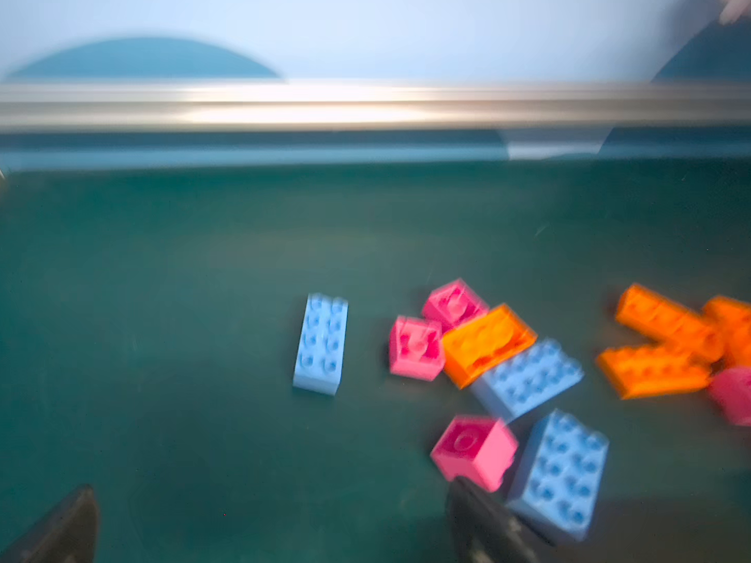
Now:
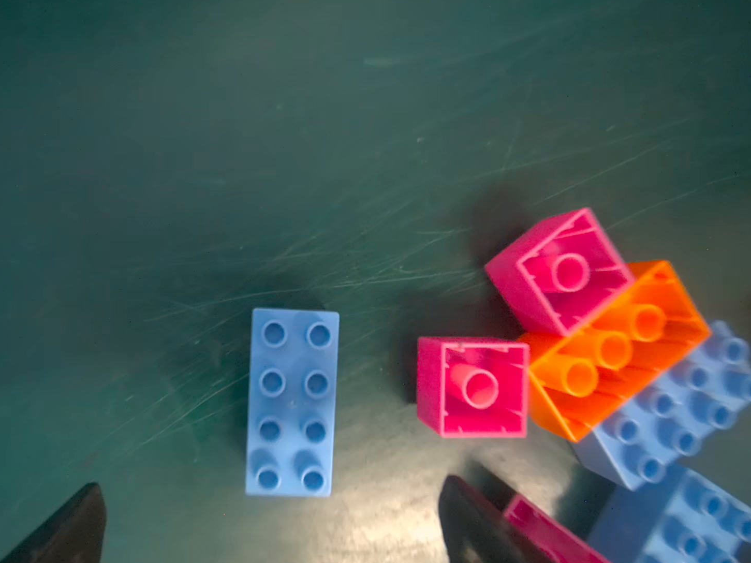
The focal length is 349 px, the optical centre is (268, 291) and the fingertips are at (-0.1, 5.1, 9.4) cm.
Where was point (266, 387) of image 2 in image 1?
[311, 324]
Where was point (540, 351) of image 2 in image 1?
[445, 334]
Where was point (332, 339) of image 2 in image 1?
[343, 311]
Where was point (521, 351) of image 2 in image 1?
[435, 331]
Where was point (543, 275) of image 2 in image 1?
[442, 305]
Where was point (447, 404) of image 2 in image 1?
[402, 351]
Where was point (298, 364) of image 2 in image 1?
[328, 317]
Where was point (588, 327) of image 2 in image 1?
[467, 326]
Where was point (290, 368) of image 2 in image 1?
[324, 318]
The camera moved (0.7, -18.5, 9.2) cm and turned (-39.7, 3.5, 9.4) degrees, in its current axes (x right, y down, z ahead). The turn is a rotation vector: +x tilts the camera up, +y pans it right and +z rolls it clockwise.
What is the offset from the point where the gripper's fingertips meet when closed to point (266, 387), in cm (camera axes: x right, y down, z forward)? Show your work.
In image 1: (311, 324)
Lens distortion: small
With the camera's turn undone = (311, 324) rotated by (39.7, -3.5, -9.4) degrees = (278, 47)
Parallax in y = 47 - 387 = -340 px
Pixels from centre = 47 - 291 = -244 px
Depth = (focal length · move down - pixels from centre · move ahead) / parallax = (349 · (-18.5) - (-244) · 9.2) / (-340) = (-6456.5 - (-2244.8)) / (-340) = -4211.7 / (-340) = 12.4 cm
Right of the camera ≈ -0.1 cm
Down from the camera ≈ 3.2 cm
Offset = (right, down, depth) - fingertips = (-0.1, 3.2, 12.4) - (-0.1, 5.1, 9.4) = (0.0, -1.9, 3.0) cm
Between the fingers? no
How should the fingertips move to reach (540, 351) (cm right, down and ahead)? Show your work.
In image 1: (445, 334)
Lens distortion: small
With the camera's turn undone = (445, 334) rotated by (39.7, -3.5, -9.4) degrees = (435, 34)
Parallax in y = 34 - 351 = -317 px
Pixels from centre = 34 - 291 = -257 px
Depth = (focal length · move down - pixels from centre · move ahead) / parallax = (349 · (-18.5) - (-257) · 9.2) / (-317) = (-6456.5 - (-2364.4)) / (-317) = -4092.1 / (-317) = 12.9 cm
Right of the camera ≈ 10.0 cm
Down from the camera ≈ 2.0 cm
Offset = (right, down, depth) - fingertips = (10.0, 2.0, 12.9) - (-0.1, 5.1, 9.4) = (10.1, -3.1, 3.5) cm
Between the fingers? no
